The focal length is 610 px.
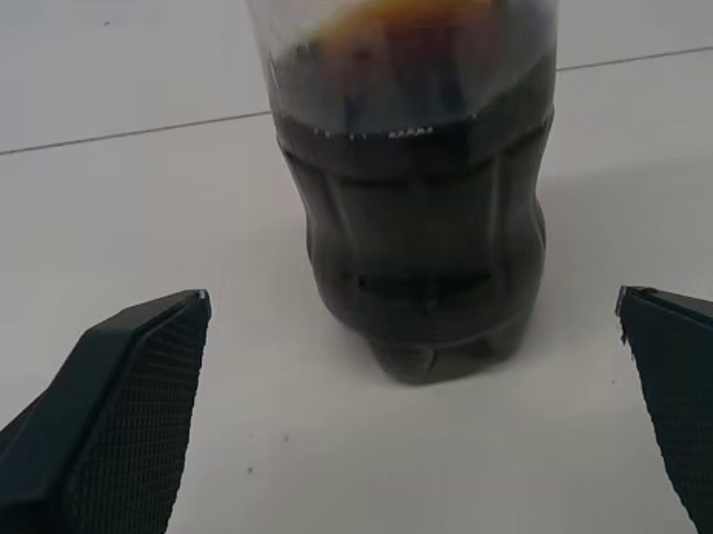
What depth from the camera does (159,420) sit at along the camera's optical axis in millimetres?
79

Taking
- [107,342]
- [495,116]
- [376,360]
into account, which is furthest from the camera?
[376,360]

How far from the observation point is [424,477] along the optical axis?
0.14m

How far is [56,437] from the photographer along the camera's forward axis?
2.41 inches

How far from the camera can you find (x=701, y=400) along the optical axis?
7.8 centimetres

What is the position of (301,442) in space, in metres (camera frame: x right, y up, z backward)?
(-0.014, -0.045, -0.156)

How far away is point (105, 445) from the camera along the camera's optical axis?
0.06 metres

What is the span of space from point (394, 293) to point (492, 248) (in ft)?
0.08

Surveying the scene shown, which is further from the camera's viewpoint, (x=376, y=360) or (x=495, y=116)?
(x=376, y=360)

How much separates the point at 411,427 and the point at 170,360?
3.44 inches

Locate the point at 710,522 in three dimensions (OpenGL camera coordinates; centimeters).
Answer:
(4.6, -3.3, -7.7)

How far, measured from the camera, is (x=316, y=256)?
15.0cm

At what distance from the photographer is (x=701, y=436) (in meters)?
0.08

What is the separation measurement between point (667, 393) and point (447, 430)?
74mm

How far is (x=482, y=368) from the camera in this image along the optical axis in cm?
16.7

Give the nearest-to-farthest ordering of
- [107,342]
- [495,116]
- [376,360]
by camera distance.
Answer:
[107,342]
[495,116]
[376,360]

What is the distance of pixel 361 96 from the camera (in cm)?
11.4

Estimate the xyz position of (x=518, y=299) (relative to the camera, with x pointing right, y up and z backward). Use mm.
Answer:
(41, -8, -153)

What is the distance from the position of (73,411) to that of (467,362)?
12.2 centimetres

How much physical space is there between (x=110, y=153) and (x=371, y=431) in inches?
8.79

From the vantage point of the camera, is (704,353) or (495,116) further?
(495,116)

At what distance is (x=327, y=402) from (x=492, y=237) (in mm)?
65

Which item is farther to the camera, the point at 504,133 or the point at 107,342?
the point at 504,133
